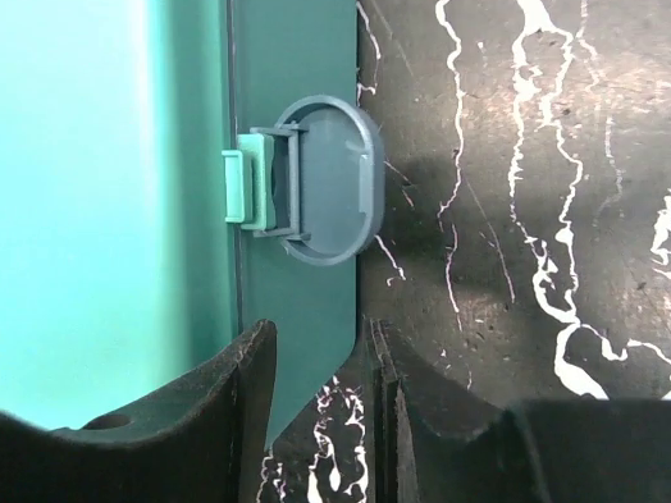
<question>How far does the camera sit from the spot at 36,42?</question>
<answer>12.9 centimeters</answer>
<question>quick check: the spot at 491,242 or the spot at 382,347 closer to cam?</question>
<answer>The spot at 382,347</answer>
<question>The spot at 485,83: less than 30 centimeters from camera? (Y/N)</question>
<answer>Y</answer>
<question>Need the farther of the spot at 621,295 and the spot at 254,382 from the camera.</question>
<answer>The spot at 621,295</answer>
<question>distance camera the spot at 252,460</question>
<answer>10.7 centimeters</answer>
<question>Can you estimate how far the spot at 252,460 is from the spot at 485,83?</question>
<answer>19.6 centimeters</answer>
